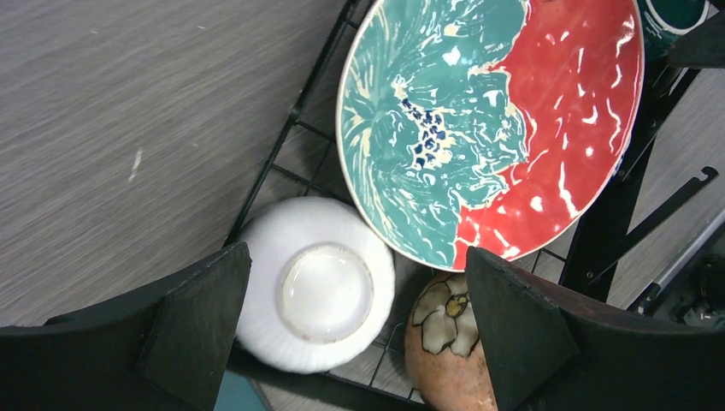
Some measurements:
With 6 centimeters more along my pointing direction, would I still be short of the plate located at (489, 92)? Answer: yes
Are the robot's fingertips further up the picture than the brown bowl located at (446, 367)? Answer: yes
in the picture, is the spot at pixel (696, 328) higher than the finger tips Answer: no
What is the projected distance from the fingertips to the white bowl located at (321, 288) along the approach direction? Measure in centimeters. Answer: 1.3
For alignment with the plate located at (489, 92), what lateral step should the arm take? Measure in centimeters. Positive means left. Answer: -9.0
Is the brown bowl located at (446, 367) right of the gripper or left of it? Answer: right
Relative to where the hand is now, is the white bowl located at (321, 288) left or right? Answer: left
